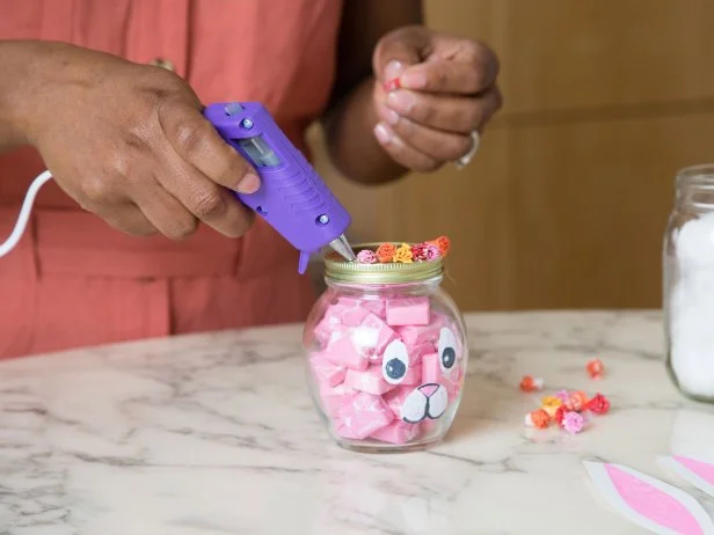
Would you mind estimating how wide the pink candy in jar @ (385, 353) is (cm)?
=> It's about 8.7 cm across.
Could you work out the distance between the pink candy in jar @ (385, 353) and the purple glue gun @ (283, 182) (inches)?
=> Looks like 4.3 in.
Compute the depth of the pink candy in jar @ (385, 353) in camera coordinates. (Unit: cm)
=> Maybe 82.1 cm.
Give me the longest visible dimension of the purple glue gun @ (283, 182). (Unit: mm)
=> I'd guess 110 mm.
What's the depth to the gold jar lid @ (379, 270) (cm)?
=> It's about 82.7 cm away.
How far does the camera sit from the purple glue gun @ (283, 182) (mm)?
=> Roughly 835 mm.
